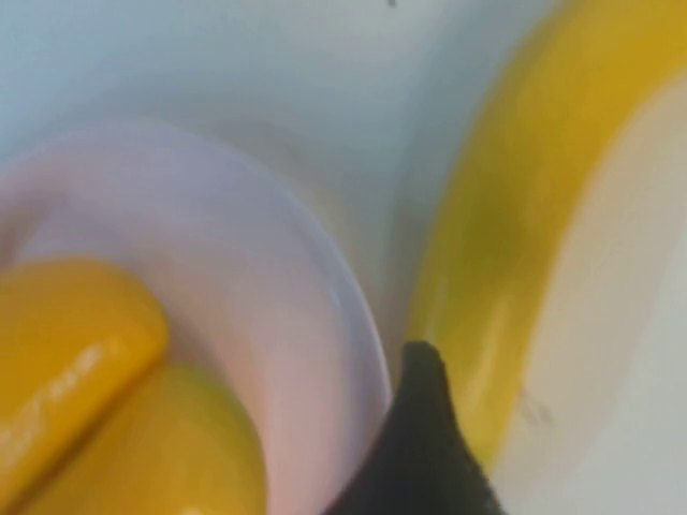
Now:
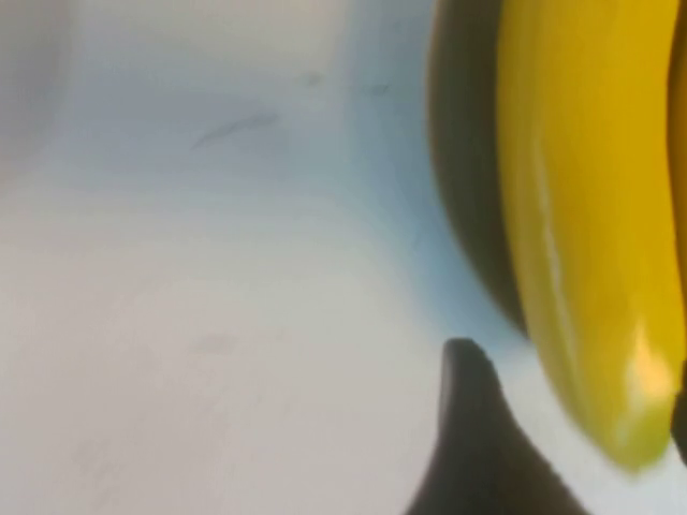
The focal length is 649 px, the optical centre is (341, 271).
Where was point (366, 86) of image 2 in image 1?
out of view
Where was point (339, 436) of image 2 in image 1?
out of view
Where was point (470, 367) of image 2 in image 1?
on the gripper
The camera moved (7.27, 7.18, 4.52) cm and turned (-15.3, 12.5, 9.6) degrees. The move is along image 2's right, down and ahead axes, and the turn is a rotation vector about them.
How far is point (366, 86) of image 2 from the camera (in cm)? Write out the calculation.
Match in image 1: out of view, so can't triangulate
Depth by eye ≈ 18.2 cm
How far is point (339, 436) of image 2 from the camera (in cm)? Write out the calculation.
Match in image 1: out of view, so can't triangulate
Depth by eye ≈ 21.3 cm
